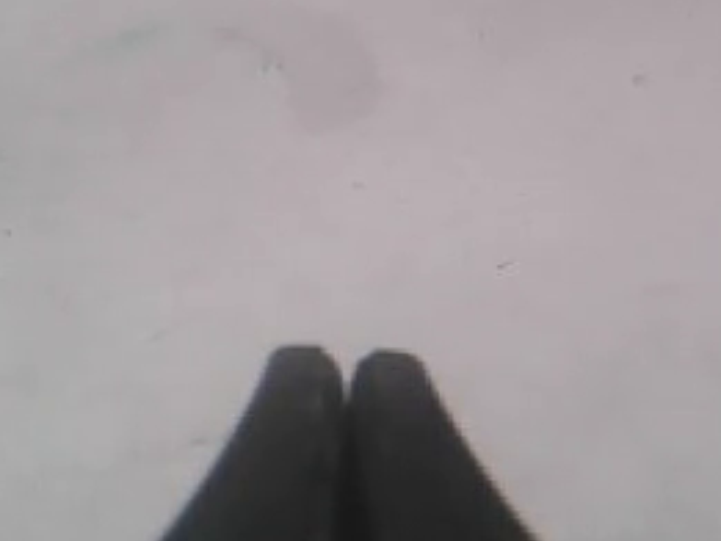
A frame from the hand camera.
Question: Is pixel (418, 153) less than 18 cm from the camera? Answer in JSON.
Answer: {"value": false}

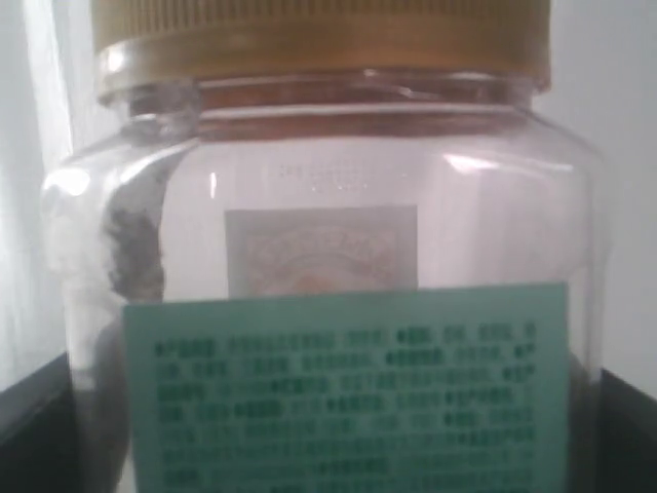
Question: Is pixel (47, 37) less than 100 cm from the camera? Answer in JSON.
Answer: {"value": true}

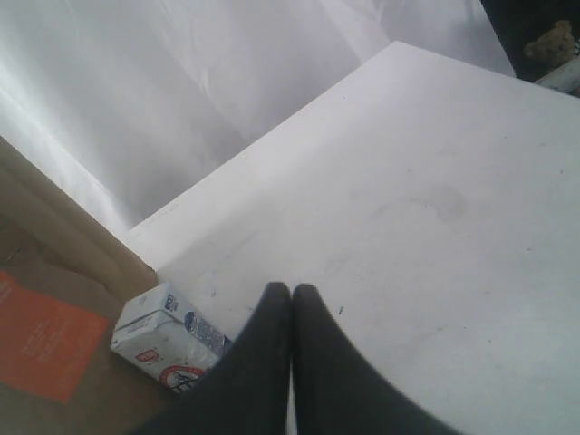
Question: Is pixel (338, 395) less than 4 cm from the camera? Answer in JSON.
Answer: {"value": false}

